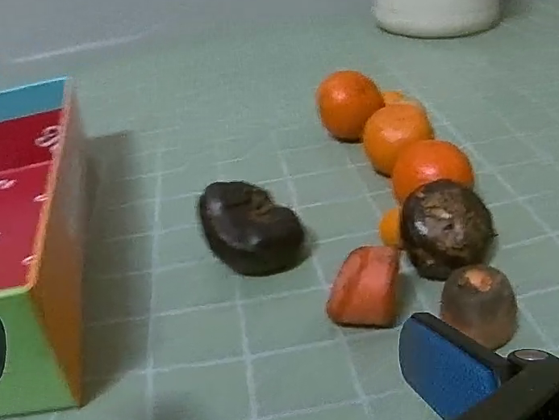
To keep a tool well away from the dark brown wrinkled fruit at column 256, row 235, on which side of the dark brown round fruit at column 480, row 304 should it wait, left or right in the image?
right
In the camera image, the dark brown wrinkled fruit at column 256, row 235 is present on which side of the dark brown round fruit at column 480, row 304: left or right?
left
